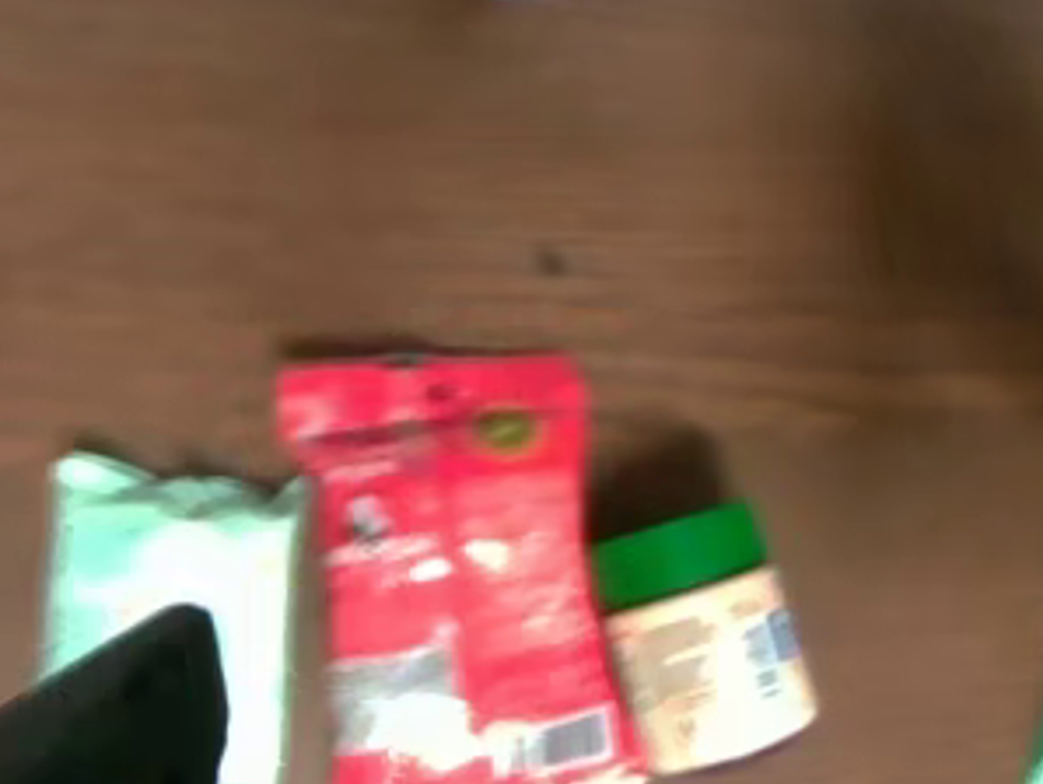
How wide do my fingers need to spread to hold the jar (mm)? ~64 millimeters.
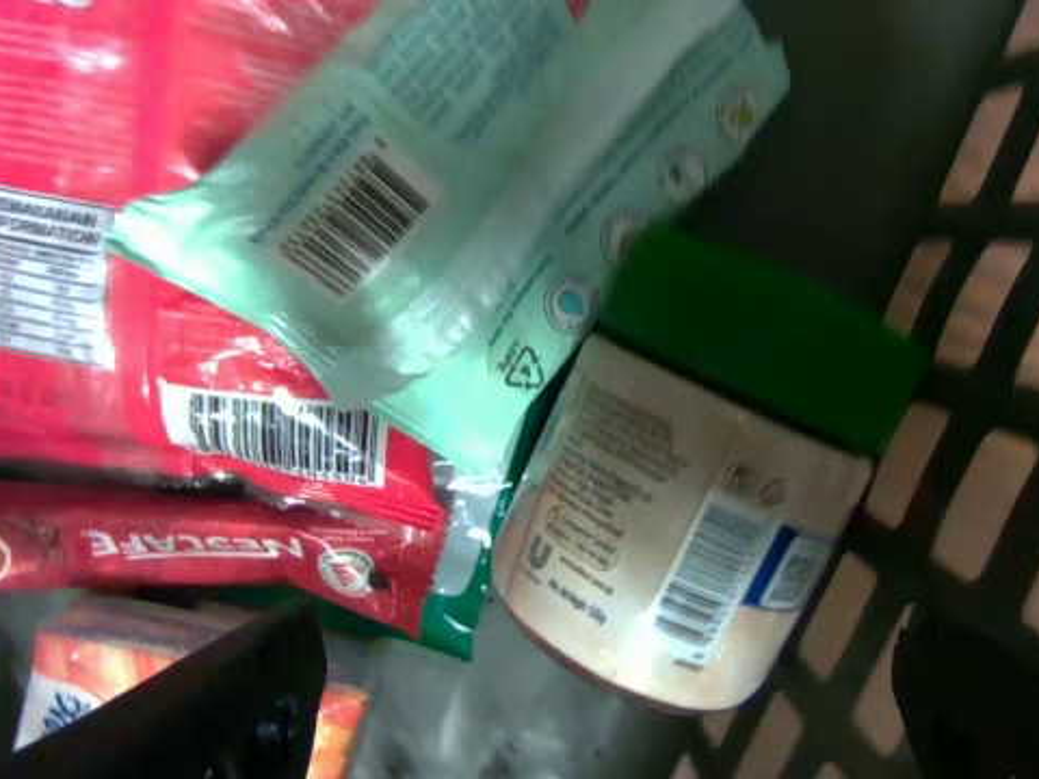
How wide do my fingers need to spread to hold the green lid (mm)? ~26 millimeters.
